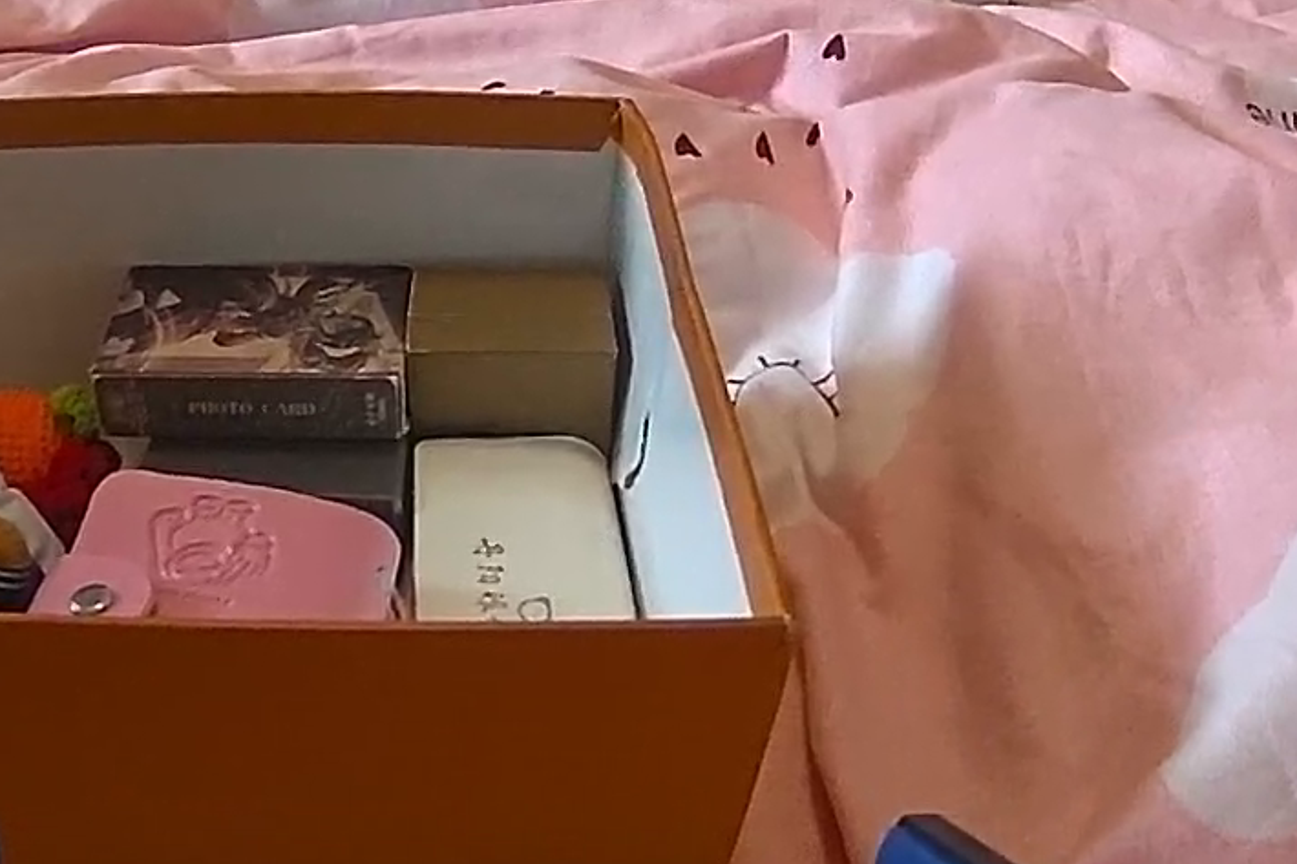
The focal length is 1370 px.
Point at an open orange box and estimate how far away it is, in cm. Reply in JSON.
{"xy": [101, 764], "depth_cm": 23.2}
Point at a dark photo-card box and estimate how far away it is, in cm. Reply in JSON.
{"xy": [256, 347], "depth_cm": 37.3}
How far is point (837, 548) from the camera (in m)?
0.375
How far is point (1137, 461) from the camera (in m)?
0.307
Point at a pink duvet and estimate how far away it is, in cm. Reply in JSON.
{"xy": [1288, 362], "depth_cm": 31.0}
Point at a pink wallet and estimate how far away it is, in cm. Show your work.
Position in the image: (220, 548)
Endpoints: (76, 542), (399, 554)
Apparent size = sqrt((399 - 76)^2 + (554 - 542)^2) = 323 px
Physical size ≈ 7.6 cm
Depth = focal length * physical size / apparent size = 1370 * 7.6 / 323 = 32.2 cm
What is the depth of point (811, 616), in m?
0.349
